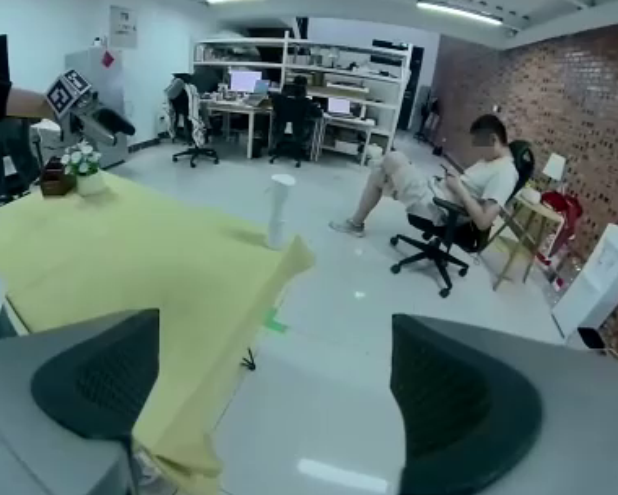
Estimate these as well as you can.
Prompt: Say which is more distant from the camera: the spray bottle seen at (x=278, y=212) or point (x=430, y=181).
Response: point (x=430, y=181)

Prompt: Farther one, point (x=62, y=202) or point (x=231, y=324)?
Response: point (x=62, y=202)

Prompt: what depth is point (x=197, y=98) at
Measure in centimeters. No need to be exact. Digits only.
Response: 229

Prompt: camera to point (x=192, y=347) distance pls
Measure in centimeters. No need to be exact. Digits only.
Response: 39

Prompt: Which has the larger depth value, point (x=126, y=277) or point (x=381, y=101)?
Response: point (x=381, y=101)

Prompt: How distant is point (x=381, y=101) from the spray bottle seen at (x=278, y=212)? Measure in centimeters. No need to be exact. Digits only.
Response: 423

